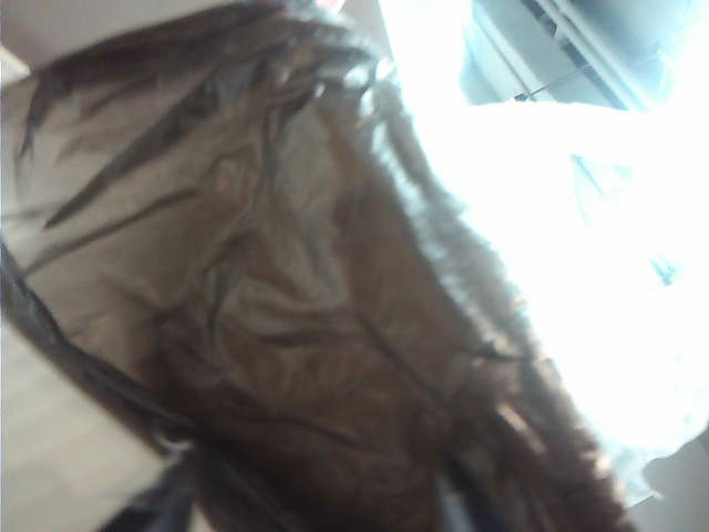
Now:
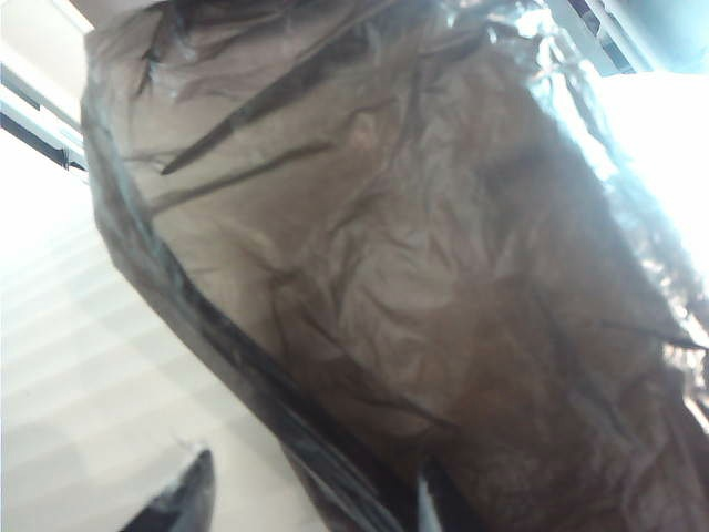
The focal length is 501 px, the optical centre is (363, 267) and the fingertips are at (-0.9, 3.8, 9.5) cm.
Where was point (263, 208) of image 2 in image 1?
[139, 254]
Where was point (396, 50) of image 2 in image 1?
[244, 102]
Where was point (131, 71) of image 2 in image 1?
[14, 135]
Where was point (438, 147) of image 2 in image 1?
[289, 190]
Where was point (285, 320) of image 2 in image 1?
[169, 355]
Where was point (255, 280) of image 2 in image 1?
[140, 321]
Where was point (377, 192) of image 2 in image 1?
[244, 231]
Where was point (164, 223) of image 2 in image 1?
[42, 278]
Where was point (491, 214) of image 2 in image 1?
[335, 248]
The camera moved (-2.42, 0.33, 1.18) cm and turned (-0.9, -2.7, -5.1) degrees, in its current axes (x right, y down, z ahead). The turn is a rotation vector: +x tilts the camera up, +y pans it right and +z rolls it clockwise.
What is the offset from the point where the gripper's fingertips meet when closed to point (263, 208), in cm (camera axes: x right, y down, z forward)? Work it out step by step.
Match in image 1: (139, 254)
Lens distortion: small
With the camera's turn undone = (139, 254) rotated by (0.9, 2.7, 5.1) degrees = (169, 228)
Parallax in x = 169 - 263 = -94 px
Pixels from centre = 169 - 363 = -194 px
Depth = (focal length * move right - pixels from centre * move ahead) / parallax = (501 * (-2.42) - (-194) * 1.18) / (-94) = (-1212.42 - (-228.92)) / (-94) = -983.5 / (-94) = 10.5 cm
Right of the camera = (x - centre x) * depth / focal length = (263 - 363) * 10.5 / 501 = -2.1 cm
Down from the camera = (y - centre y) * depth / focal length = (208 - 267) * 10.5 / 501 = -1.2 cm
From the fingertips = (right, down, depth) - fingertips = (-2.1, -1.2, 10.5) - (-0.9, 3.8, 9.5) = (-1.2, -5.0, 1.0) cm
Between the fingers? no
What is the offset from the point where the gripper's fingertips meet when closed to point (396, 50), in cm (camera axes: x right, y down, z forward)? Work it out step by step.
Match in image 1: (244, 102)
Lens distortion: small
With the camera's turn undone = (244, 102) rotated by (0.9, 2.7, 5.1) degrees = (283, 86)
Parallax in x = 283 - 396 = -113 px
Pixels from centre = 283 - 363 = -80 px
Depth = (focal length * move right - pixels from centre * move ahead) / parallax = (501 * (-2.42) - (-80) * 1.18) / (-113) = (-1212.42 - (-94.4)) / (-113) = -1118.02 / (-113) = 9.9 cm
Right of the camera = (x - centre x) * depth / focal length = (396 - 363) * 9.9 / 501 = 0.7 cm
Down from the camera = (y - centre y) * depth / focal length = (50 - 267) * 9.9 / 501 = -4.3 cm
From the fingertips = (right, down, depth) - fingertips = (0.7, -4.3, 9.9) - (-0.9, 3.8, 9.5) = (1.6, -8.1, 0.4) cm
Between the fingers? no
